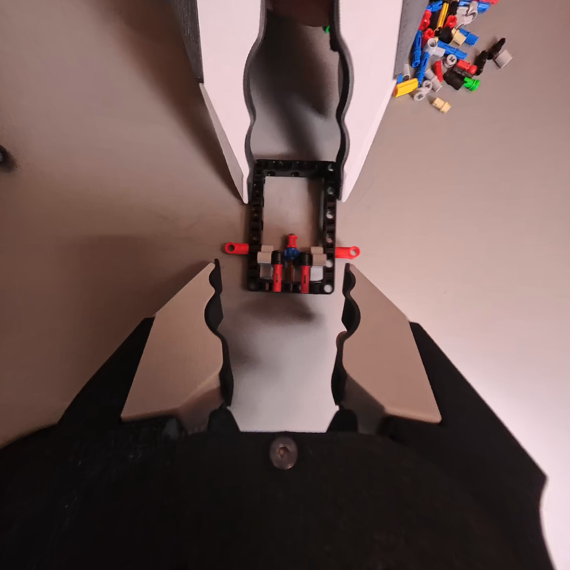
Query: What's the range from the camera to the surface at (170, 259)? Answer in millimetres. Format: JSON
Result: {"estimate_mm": 161}
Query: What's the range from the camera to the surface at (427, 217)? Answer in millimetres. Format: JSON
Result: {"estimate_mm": 176}
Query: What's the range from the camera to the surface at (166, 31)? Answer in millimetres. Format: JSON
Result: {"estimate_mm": 166}
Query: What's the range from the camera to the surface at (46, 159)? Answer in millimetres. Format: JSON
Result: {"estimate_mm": 157}
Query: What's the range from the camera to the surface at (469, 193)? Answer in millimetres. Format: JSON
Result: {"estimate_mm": 179}
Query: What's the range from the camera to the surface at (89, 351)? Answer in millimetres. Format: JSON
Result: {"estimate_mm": 154}
